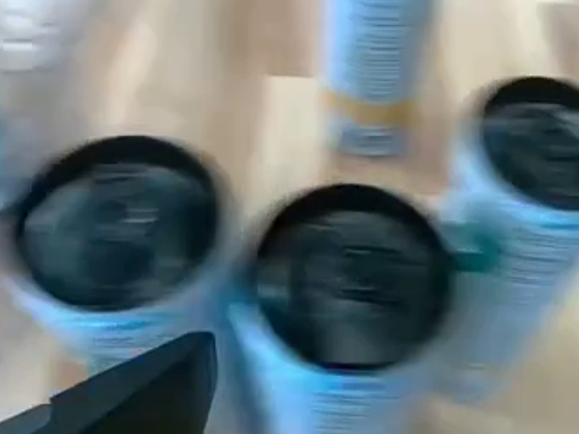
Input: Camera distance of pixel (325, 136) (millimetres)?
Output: 380 millimeters
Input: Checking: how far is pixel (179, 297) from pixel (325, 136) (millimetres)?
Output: 257 millimeters
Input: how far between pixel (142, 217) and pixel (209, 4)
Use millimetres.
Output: 354 millimeters
